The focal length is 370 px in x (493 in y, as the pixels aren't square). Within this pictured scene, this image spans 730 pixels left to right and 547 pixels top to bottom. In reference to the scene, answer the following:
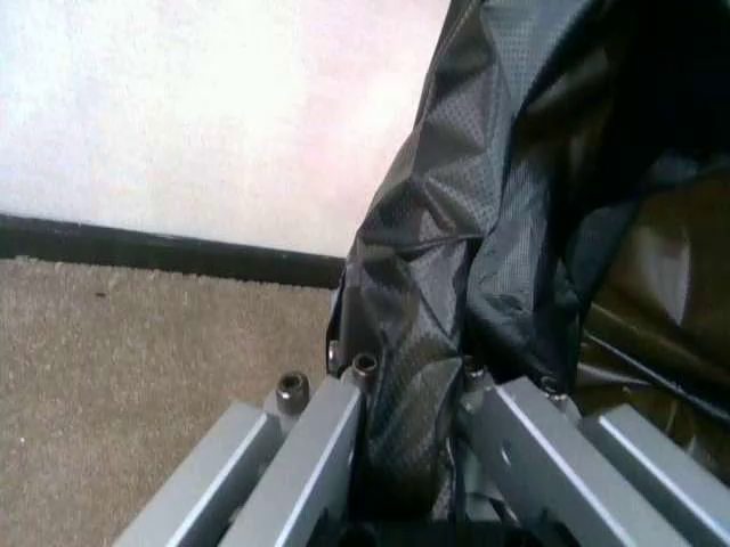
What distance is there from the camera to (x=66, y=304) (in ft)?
1.33

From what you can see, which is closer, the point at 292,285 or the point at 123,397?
the point at 123,397

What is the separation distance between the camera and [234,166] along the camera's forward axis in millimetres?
380

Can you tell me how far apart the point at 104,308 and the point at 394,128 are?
36.3cm

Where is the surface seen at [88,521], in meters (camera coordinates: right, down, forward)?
(-0.257, 0.174, 0.343)

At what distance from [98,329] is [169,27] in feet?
0.91

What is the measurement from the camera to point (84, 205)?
14.75 inches

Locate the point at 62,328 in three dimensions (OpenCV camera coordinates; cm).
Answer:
(-32.5, 4.4, 39.6)

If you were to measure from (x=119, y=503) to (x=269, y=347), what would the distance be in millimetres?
201

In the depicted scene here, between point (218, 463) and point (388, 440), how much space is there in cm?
3.8

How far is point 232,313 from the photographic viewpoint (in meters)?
0.49

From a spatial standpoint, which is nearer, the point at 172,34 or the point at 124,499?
the point at 172,34

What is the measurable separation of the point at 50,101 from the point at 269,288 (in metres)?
0.29

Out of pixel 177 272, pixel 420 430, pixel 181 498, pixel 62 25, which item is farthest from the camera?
pixel 177 272

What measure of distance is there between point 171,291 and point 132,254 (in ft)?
0.18

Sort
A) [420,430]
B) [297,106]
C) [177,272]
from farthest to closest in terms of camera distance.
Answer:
1. [177,272]
2. [297,106]
3. [420,430]

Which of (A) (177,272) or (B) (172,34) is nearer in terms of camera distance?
(B) (172,34)

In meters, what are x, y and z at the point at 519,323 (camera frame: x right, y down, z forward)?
(0.049, 0.011, 0.114)

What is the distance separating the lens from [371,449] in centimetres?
8.8

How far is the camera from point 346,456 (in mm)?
81

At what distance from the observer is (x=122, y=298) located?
436 mm

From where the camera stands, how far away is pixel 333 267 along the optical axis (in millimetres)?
537

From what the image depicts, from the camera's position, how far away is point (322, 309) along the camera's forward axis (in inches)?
21.61
